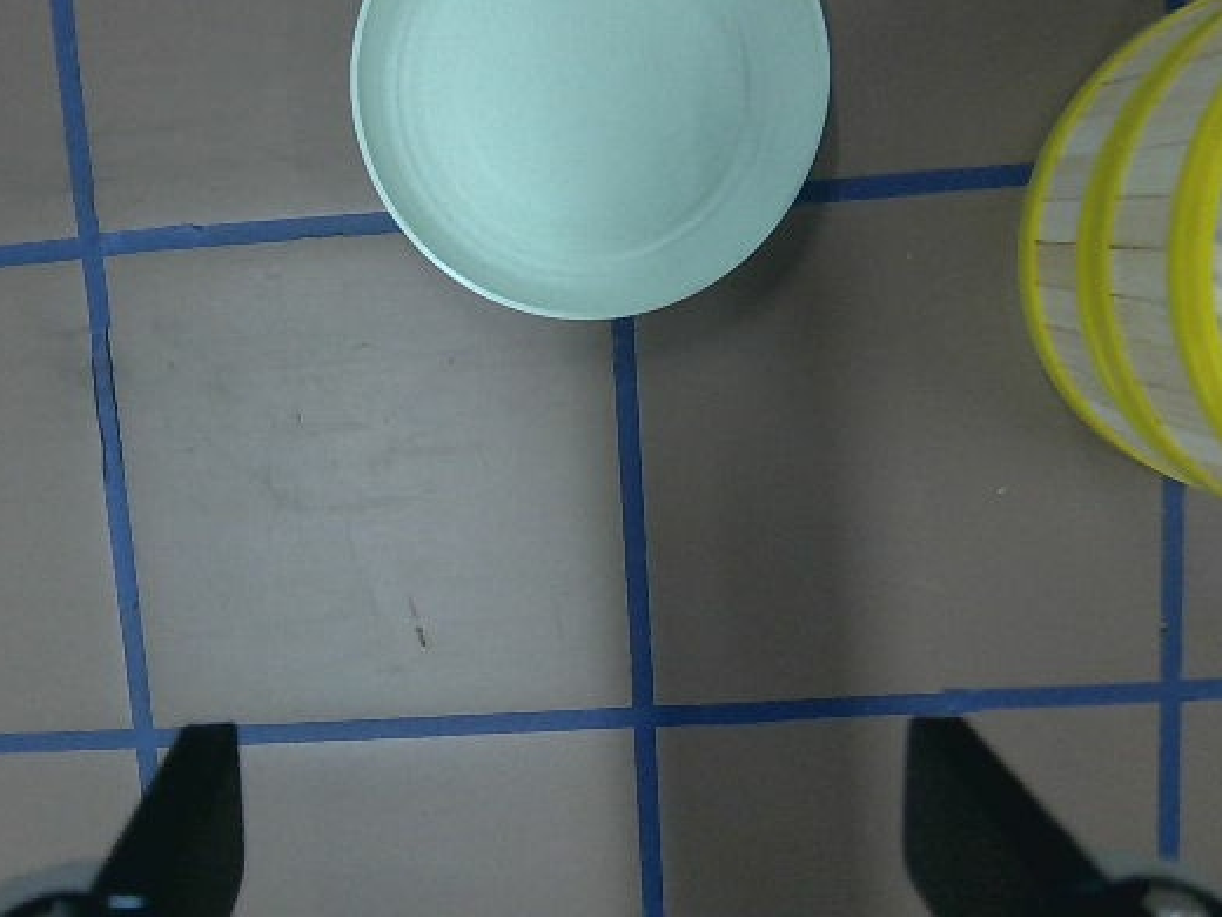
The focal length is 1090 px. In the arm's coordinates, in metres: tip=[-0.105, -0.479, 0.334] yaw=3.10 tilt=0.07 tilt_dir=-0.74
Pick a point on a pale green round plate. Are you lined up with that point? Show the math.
Pale green round plate: at (588, 71)
Going straight down, the gripper lands at: (553, 430)
Offset right in the image ≈ 0.017 m
Offset up in the image ≈ 0.159 m
Image right, in the arm's axes = (cos(yaw), sin(yaw)) = (cos(3.10), sin(3.10)) = (-0.999, 0.042)
Image up, in the arm's axes = (-sin(yaw), cos(yaw)) = (-0.042, -0.999)
Move = offset right · image right + offset up · image up = 0.017 · (-0.999, 0.042) + 0.159 · (-0.042, -0.999) = (-0.024, -0.158) m
Goal = tip + move = (-0.105, -0.479) + (-0.024, -0.158) = (-0.129, -0.637) m
Length of the move = √((-0.024)² + (-0.158)²) = 0.160 m
Lined up (within 0.02 m)? 0.160 ≥ 0.02, so no
